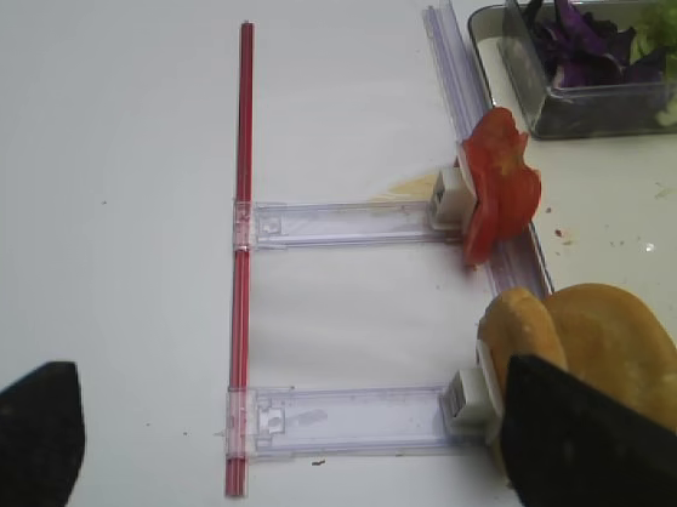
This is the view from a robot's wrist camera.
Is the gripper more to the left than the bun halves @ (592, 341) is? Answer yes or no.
yes
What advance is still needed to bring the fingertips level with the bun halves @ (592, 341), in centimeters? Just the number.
14.3
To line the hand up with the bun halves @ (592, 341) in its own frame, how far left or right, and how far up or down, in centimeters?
14.1 to the right; 6.6 down
